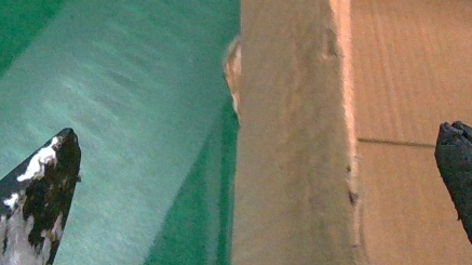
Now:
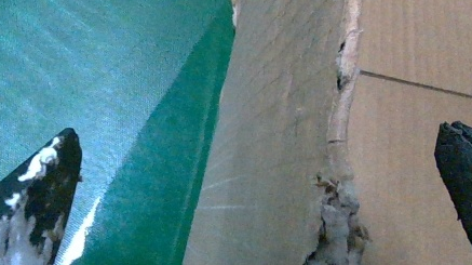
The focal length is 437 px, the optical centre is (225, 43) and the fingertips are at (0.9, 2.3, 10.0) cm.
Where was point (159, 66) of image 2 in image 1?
[181, 147]
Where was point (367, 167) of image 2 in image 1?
[375, 228]
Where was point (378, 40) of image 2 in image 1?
[366, 108]
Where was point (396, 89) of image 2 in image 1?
[389, 150]
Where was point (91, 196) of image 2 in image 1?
out of view
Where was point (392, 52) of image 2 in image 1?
[380, 116]
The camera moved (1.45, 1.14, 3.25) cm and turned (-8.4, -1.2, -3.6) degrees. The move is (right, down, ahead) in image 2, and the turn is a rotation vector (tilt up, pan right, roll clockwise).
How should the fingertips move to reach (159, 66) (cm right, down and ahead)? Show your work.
Match in image 1: (181, 147)
Lens distortion: small
Corrected for the turn = (181, 147) rotated by (8.4, 1.2, 3.6) degrees = (187, 78)
Disparity in x = 187 − 159 = 28 px
Pixels from centre = 187 − 225 = -38 px
Depth = (focal length × move right − pixels from centre × move ahead) / disparity = (437 × 1.45 − (-38) × 3.25) / 28 = (633.65 − (-123.5)) / 28 = 757.15 / 28 = 27.0 cm
Right of the camera = (x − centre x) × depth / focal length = (159 − 225) × 27.0 / 437 = -4.1 cm
Down from the camera = (y − centre y) × depth / focal length = (66 − 43) × 27.0 / 437 = 1.4 cm
Offset = (right, down, depth) − fingertips = (-4.1, 1.4, 27.0) − (0.9, 2.3, 10.0) = (-5.0, -0.9, 17.0) cm
Between the fingers? no
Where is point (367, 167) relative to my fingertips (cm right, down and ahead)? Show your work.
Match in image 1: (375, 228)
Lens distortion: small
Corrected for the turn = (375, 228) rotated by (8.4, 1.2, 3.6) degrees = (368, 166)
Disparity in x = 368 − 367 = 1 px, too small to triangulate
Depth by eye ≈ 25.3 cm
Right of the camera = (x − centre x) × depth / focal length = (367 − 225) × 25.3 / 437 = 8.2 cm
Down from the camera = (y − centre y) × depth / focal length = (167 − 43) × 25.3 / 437 = 7.2 cm
Offset = (right, down, depth) − fingertips = (8.2, 7.2, 25.3) − (0.9, 2.3, 10.0) = (7.3, 4.9, 15.3) cm
Between the fingers? no
